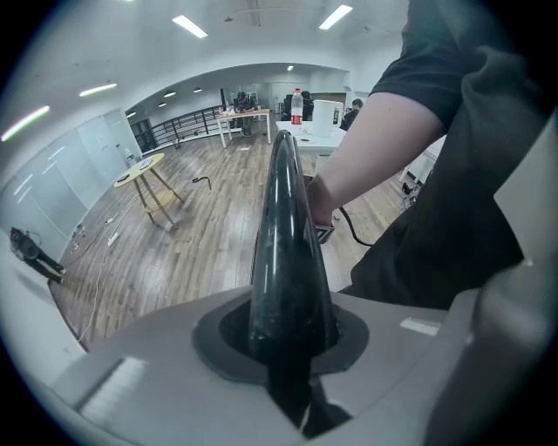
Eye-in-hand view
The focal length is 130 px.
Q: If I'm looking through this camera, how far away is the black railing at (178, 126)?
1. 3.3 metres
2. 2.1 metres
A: 1
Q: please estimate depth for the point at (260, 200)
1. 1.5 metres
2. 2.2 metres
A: 1
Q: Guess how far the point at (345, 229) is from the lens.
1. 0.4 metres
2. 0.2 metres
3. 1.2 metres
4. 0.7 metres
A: 3
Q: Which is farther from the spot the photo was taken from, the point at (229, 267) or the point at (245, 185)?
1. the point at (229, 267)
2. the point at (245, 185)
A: 2
